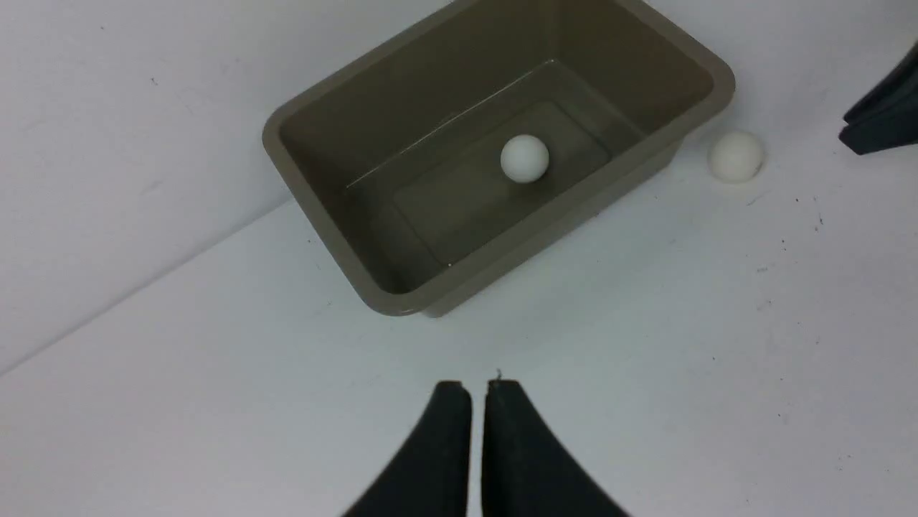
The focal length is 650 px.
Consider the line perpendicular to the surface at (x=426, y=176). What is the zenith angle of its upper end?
Approx. 0 degrees
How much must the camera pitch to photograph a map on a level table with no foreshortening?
Approx. 32 degrees
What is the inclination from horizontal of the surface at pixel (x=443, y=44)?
Approx. 87 degrees
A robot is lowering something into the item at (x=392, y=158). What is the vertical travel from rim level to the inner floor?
Approx. 9.8 cm
